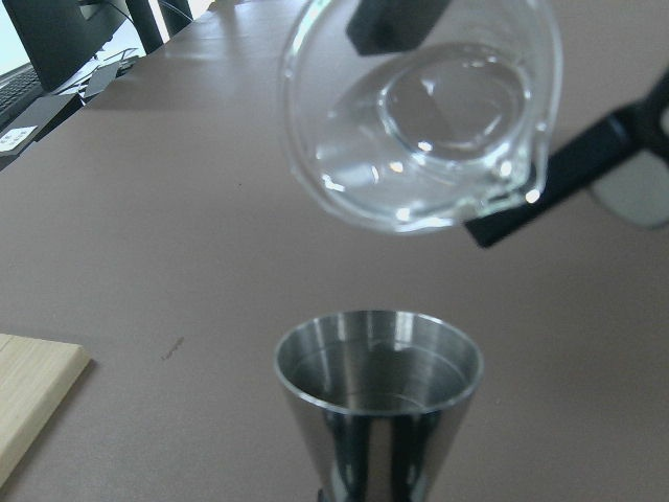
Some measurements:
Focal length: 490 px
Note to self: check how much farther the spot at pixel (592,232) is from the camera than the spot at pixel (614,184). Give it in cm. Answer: 32.5
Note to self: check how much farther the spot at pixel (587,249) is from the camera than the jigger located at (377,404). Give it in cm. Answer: 25.1
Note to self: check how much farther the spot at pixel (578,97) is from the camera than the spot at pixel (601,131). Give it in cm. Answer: 50.5
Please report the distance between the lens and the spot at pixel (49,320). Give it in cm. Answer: 40.4
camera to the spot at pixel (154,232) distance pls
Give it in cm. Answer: 48.0
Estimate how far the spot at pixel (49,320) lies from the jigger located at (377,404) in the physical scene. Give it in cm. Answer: 36.6
